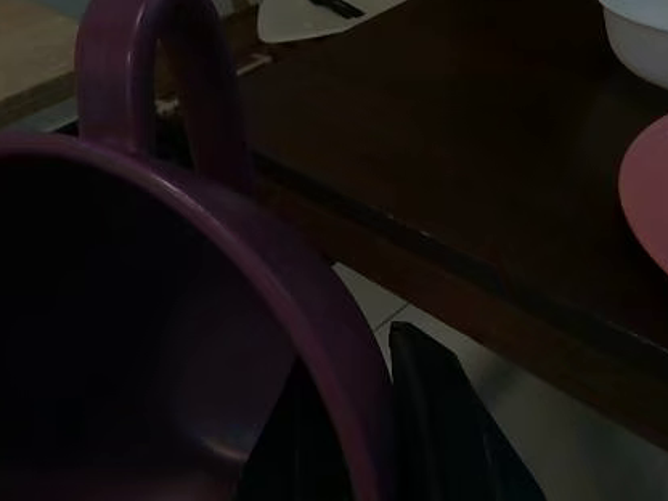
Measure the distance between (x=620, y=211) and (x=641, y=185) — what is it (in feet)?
0.051

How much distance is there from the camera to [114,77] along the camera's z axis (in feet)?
0.258

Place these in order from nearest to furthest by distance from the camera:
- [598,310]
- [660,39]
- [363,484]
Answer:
[363,484], [598,310], [660,39]

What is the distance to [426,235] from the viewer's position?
0.319 meters

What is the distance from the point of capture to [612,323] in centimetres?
26.8

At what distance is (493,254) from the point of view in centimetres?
30.4

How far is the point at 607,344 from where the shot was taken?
0.900ft

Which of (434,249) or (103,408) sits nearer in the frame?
(103,408)

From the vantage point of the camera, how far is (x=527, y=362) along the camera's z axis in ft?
1.030

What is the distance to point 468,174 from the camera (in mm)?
353

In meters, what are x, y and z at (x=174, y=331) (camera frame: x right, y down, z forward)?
(-0.033, 0.017, 0.133)

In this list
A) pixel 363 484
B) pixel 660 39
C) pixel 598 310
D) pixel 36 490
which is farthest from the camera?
pixel 660 39

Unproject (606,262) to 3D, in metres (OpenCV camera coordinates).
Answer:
(0.120, 0.005, 0.295)

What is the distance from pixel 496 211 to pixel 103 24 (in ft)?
0.889

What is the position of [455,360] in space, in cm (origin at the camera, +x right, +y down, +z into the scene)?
(1.6, 1.5, 8.9)

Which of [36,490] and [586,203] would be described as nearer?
[36,490]

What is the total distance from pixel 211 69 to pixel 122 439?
7.8 cm

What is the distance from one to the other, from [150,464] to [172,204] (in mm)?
84

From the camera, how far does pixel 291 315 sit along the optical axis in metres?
0.066

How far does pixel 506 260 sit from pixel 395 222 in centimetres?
5.8

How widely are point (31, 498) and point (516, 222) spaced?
25.8 cm

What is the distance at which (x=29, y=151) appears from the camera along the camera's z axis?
7.3 centimetres

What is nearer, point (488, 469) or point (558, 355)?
point (488, 469)
